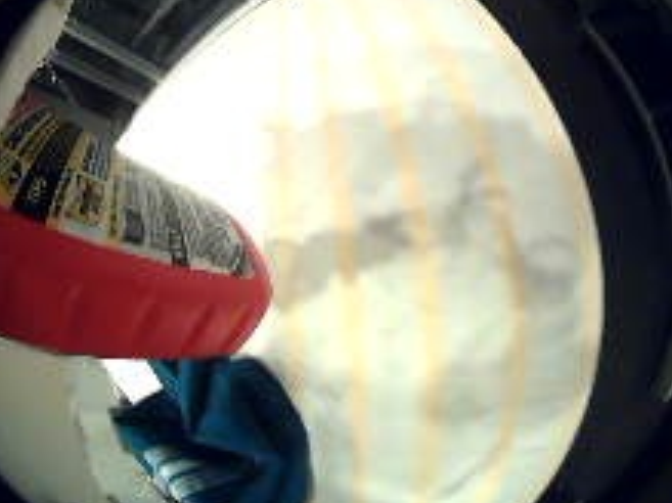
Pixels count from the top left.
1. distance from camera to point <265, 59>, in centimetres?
27.1 cm
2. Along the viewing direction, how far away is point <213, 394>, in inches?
7.8 in
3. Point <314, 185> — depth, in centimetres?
22.2 cm
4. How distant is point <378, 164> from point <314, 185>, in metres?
0.067 m
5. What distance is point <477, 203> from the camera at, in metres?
0.162 m
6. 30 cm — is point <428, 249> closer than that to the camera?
yes
